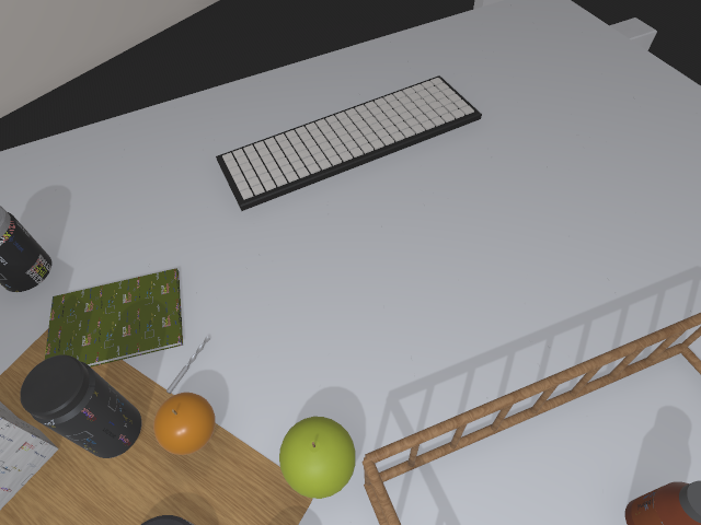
13 inches — is the book @ [117, 319] closer than that to the camera?
No
Which is farther from the spot the photo was taken from, the surface at [249, 189] or the jar @ [80, 406]?
The surface at [249, 189]
Quick one: depth of the surface at [263, 152]?
31.7 inches
Checking: how far is the surface at [446, 56] from my camera right now?
38.1 inches
Kindly provide the distance between the book @ [117, 319] and the surface at [446, 56].
30.1 inches
